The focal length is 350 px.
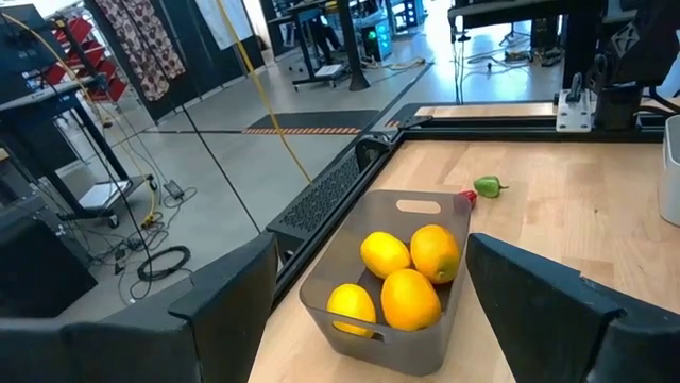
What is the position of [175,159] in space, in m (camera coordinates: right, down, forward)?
(-1.749, -0.377, 3.595)

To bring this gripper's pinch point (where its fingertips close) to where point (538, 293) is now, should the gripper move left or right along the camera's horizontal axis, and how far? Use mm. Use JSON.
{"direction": "right", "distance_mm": 32}

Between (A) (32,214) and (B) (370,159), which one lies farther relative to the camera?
(A) (32,214)

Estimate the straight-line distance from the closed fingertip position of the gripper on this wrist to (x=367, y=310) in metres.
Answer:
0.247

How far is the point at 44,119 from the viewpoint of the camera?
2.272 meters

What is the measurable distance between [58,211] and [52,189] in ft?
0.558

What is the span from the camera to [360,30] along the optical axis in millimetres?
4620

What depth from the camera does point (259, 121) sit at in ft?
12.843

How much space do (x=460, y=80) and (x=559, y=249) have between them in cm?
345.3

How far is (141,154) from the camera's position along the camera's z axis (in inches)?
150.59

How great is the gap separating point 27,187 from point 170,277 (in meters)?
1.020

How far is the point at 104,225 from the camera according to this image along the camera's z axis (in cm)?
266.5

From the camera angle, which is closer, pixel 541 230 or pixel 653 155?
pixel 541 230

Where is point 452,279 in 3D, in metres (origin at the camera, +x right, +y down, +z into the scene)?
(0.119, 0.091, 0.374)

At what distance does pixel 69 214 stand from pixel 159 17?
135.96 inches

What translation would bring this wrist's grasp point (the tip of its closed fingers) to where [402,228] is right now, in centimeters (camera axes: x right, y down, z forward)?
(6.9, 2.5, 35.1)

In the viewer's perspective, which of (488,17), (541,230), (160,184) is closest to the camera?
(541,230)

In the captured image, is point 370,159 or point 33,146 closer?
point 370,159

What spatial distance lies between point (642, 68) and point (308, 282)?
0.543 m

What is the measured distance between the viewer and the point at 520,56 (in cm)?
357.6

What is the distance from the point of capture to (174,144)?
4017 millimetres

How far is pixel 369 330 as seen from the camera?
1.021 feet

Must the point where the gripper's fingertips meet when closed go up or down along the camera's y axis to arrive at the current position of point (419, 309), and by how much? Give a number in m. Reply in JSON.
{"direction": "down", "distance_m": 0.087}

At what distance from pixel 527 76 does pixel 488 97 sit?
1.771ft

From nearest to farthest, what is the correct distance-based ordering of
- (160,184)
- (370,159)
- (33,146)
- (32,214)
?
(370,159), (32,214), (33,146), (160,184)

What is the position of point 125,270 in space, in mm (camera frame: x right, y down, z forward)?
(-1348, 470, 2124)

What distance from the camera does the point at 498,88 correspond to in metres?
3.065
